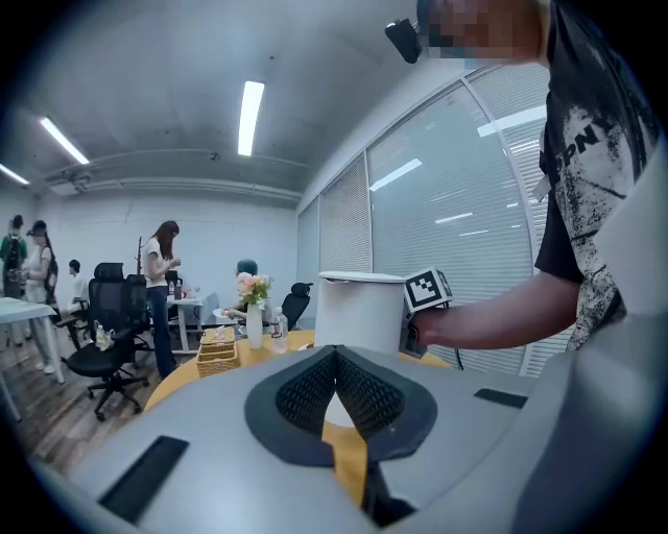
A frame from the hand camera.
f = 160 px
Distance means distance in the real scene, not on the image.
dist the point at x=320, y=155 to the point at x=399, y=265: 7.8 feet.
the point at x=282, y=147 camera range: 8.9 feet.
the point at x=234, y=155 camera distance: 7.9 feet.
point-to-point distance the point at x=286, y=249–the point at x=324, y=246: 4.8 feet.
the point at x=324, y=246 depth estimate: 7.2 feet.
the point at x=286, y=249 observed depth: 11.0 feet.
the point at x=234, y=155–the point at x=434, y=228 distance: 11.9 feet.
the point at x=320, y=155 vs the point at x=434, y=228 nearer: The point at x=434, y=228.
